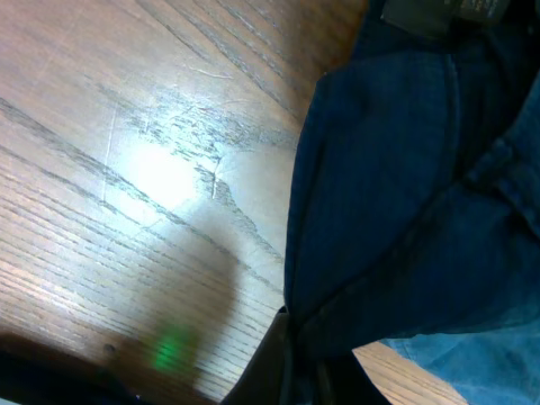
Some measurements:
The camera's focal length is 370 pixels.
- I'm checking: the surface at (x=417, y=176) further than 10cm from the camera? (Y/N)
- Y.
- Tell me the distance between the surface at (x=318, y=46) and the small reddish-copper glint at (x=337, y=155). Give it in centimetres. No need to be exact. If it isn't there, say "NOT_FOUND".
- NOT_FOUND
